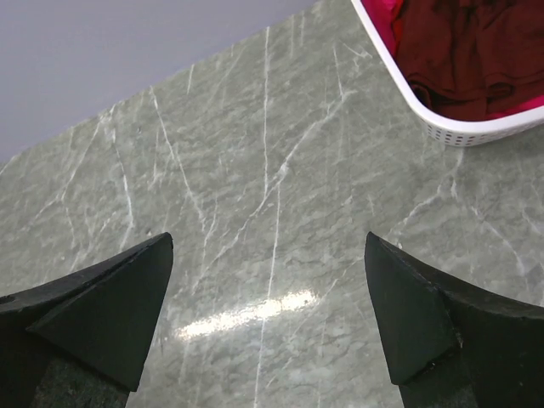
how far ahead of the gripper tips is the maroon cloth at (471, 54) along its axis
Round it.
Approximately 0.28 m.
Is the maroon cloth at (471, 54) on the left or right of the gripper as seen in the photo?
Should be right.
